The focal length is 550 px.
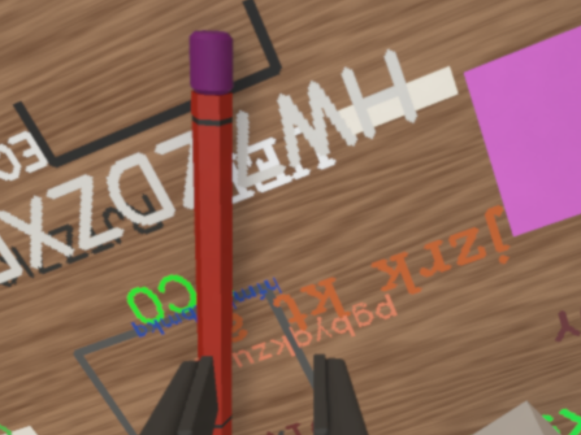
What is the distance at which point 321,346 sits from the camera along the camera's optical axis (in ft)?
0.438

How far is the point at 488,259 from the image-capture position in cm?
12.2

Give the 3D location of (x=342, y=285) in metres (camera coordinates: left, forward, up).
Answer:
(-0.012, 0.127, -0.016)

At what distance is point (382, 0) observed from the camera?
102 mm

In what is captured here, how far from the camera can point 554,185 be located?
0.114 metres

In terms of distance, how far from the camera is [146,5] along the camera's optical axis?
10.4cm

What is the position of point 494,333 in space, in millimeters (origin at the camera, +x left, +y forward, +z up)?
(-49, 130, -28)

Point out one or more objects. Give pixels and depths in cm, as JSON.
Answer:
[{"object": "pencil", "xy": [213, 217], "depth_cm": 11.3}]

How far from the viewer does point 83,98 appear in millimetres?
112

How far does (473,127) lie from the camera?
0.110 m

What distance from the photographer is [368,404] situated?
0.459 ft
